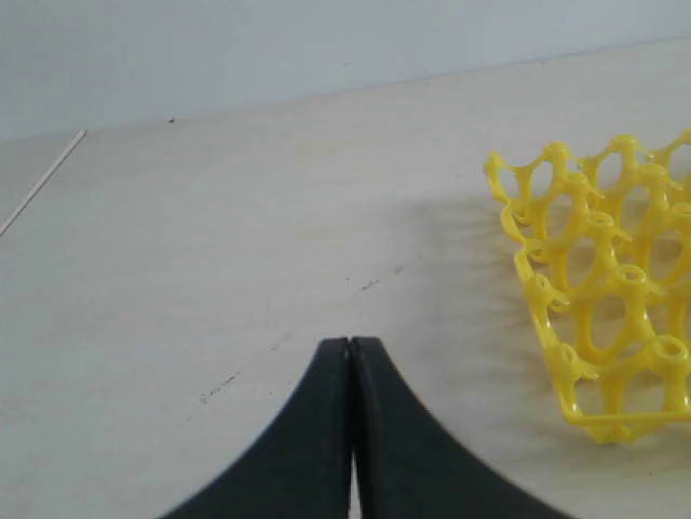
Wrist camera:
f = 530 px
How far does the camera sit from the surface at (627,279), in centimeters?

The depth is 27.3 cm.

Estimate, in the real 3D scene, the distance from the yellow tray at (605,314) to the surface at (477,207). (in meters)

It's about 0.133 m.

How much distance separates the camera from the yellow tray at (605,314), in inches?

Maybe 12.9 in.

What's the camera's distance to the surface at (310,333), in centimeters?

About 34.4 cm from the camera.

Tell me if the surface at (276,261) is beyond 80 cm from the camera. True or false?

false

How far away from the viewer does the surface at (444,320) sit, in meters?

About 0.335 m.

